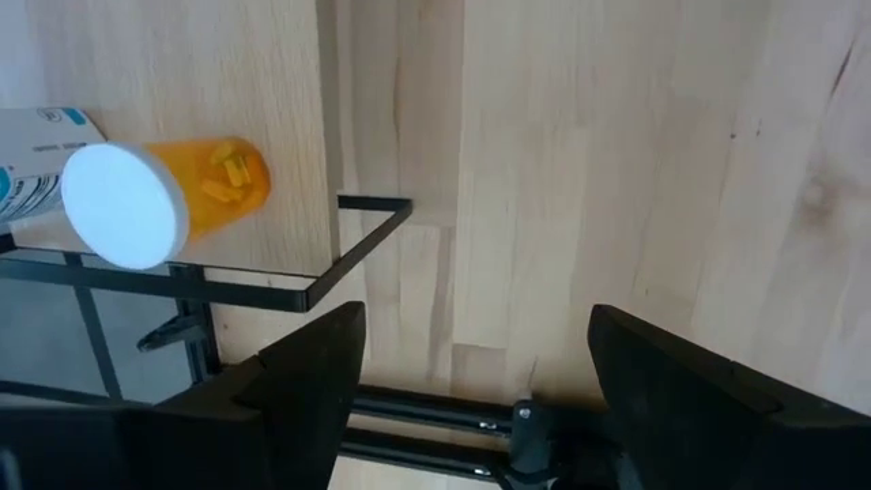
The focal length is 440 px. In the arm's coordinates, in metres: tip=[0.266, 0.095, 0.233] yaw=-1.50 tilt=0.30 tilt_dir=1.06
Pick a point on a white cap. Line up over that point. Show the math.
White cap: pixel (125, 204)
Spot straight below the gripper: (533, 217)
Offset right in the picture: about -0.127 m
Offset up in the picture: about 0.026 m
Picture right, in the arm's axes = (cos(yaw), sin(yaw)) = (cos(-1.50), sin(-1.50)) = (0.071, -0.997)
Picture up, in the arm's axes = (-sin(yaw), cos(yaw)) = (0.997, 0.071)
Move = offset right * picture right + offset up * picture up = -0.127 * (0.071, -0.997) + 0.026 * (0.997, 0.071) = (0.017, 0.128) m
Goal = tip + move = (0.266, 0.095) + (0.017, 0.128) = (0.283, 0.223) m
Length of the move = sqrt(0.017^2 + 0.128^2) = 0.129 m
Lined up to begin with (within 0.02 m)? 0.129 >= 0.02, so no
